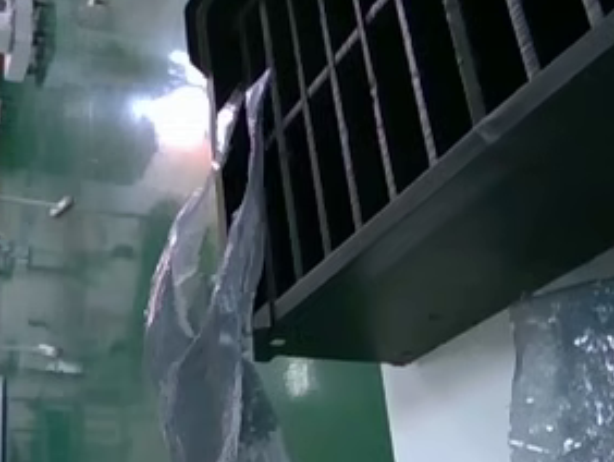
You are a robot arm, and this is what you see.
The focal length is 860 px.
Question: In this picture, how far from the camera is pixel (x=114, y=153)? A rough figure will do.
Answer: Approx. 169in.

Question: Tell me the distance from the viewpoint to pixel (x=382, y=312). A rough figure will do.
Answer: Approx. 22in.

Question: Pixel (x=146, y=214) is it farther from camera than pixel (x=469, y=299)? Return a boolean.
Answer: True

Question: From the camera, how far is pixel (x=586, y=94)? A rough figure will do.
Answer: Approx. 15in.

